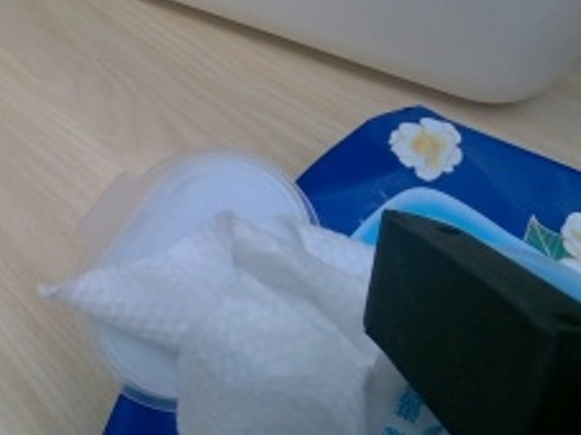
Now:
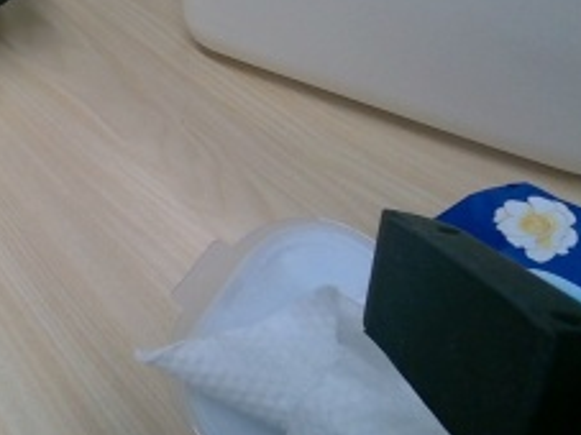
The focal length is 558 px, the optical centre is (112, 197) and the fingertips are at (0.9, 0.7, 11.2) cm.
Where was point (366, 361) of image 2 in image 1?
[261, 282]
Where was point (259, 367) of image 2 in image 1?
[160, 294]
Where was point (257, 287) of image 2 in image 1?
[162, 217]
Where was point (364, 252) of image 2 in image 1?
[269, 179]
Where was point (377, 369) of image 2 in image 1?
[270, 289]
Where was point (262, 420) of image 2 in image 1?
[162, 345]
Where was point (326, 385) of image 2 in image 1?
[223, 307]
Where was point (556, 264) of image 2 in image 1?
[443, 182]
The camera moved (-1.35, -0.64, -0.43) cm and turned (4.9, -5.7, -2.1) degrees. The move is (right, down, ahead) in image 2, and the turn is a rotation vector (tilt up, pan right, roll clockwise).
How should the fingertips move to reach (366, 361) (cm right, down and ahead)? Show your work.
In image 1: (261, 282)
Lens distortion: small
Corrected for the turn = (261, 282) rotated by (-4.9, 5.7, 2.1) degrees = (321, 342)
Parallax in x = 321 - 366 = -45 px
Pixels from centre = 321 - 112 = 209 px
Depth = (focal length · move right - pixels from centre · move ahead) / parallax = (558 · (-1.35) - 209 · (-0.43)) / (-45) = (-753.3 - (-89.87)) / (-45) = -663.43 / (-45) = 14.7 cm
Right of the camera = (x - centre x) · depth / focal length = (366 - 112) · 14.7 / 558 = 6.7 cm
Down from the camera = (y - centre y) · depth / focal length = (361 - 197) · 14.7 / 558 = 4.3 cm
From the fingertips = (right, down, depth) - fingertips = (6.7, 4.3, 14.7) - (0.9, 0.7, 11.2) = (5.8, 3.6, 3.5) cm
Between the fingers? no
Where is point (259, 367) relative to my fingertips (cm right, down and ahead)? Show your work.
In image 1: (160, 294)
Lens distortion: small
Corrected for the turn = (160, 294) rotated by (-4.9, 5.7, 2.1) degrees = (213, 349)
Parallax in x = 213 - 259 = -46 px
Pixels from centre = 213 - 112 = 101 px
Depth = (focal length · move right - pixels from centre · move ahead) / parallax = (558 · (-1.35) - 101 · (-0.43)) / (-46) = (-753.3 - (-43.43)) / (-46) = -709.87 / (-46) = 15.4 cm
Right of the camera = (x - centre x) · depth / focal length = (259 - 112) · 15.4 / 558 = 4.1 cm
Down from the camera = (y - centre y) · depth / focal length = (367 - 197) · 15.4 / 558 = 4.7 cm
From the fingertips = (right, down, depth) - fingertips = (4.1, 4.7, 15.4) - (0.9, 0.7, 11.2) = (3.2, 4.0, 4.2) cm
Between the fingers? no
